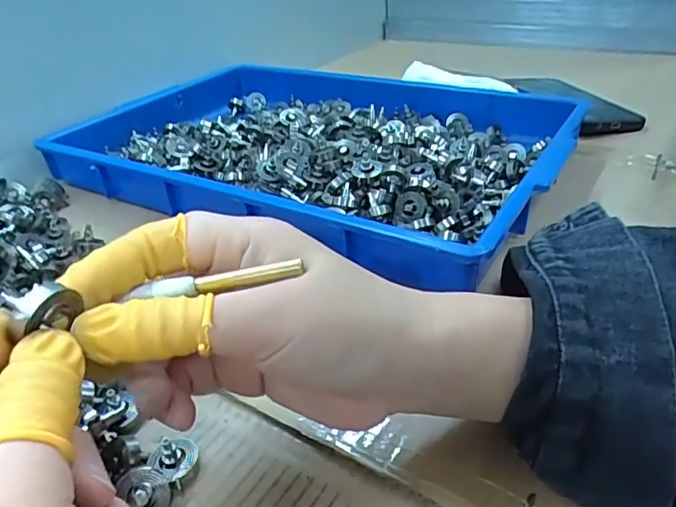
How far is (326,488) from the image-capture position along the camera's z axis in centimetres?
22.7

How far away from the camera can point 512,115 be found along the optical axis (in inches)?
19.83

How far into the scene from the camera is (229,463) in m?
0.24

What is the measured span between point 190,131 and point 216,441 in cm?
32.4

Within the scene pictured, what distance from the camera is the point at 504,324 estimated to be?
0.21m

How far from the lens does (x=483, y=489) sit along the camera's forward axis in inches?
8.79

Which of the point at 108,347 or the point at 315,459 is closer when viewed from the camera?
the point at 108,347

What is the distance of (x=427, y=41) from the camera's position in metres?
0.94

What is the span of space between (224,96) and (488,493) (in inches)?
22.66

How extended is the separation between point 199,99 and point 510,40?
1.774 ft

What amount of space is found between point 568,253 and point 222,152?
30.0 centimetres

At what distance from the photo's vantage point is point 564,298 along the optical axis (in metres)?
0.22

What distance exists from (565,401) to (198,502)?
15.4 cm

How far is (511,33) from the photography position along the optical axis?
877mm

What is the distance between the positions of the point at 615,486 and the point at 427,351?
8.7 cm

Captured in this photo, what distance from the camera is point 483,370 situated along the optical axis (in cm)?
20.0

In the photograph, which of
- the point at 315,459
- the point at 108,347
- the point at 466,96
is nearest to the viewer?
the point at 108,347

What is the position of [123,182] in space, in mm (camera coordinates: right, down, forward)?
(-179, -59, 446)

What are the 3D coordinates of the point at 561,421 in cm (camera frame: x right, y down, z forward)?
(8.3, 6.3, 20.0)

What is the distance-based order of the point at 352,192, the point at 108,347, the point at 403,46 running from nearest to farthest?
the point at 108,347 → the point at 352,192 → the point at 403,46

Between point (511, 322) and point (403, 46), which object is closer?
point (511, 322)

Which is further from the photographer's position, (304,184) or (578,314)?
(304,184)

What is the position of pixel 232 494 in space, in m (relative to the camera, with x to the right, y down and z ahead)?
(-0.045, 0.103, 0.229)
